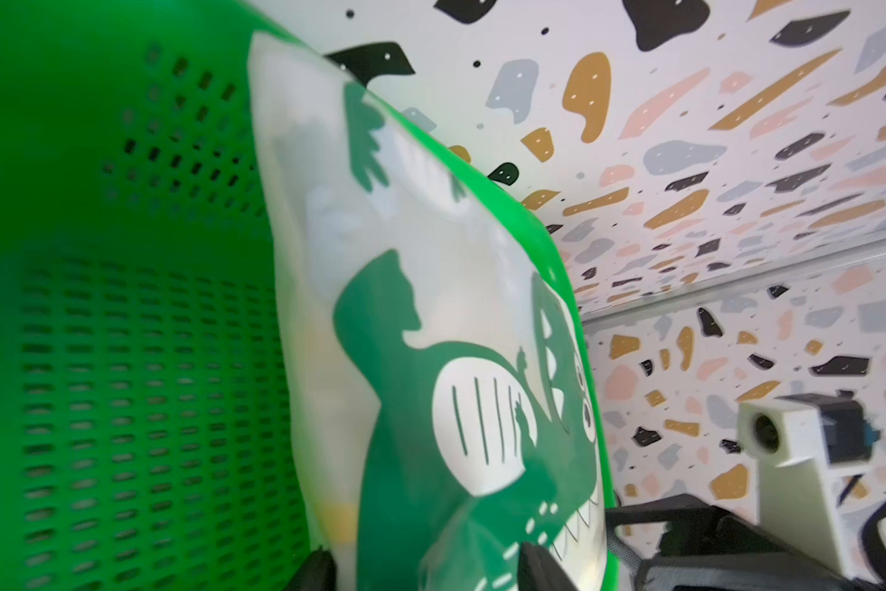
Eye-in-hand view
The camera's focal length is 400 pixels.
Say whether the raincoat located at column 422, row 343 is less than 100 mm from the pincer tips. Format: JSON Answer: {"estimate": true}
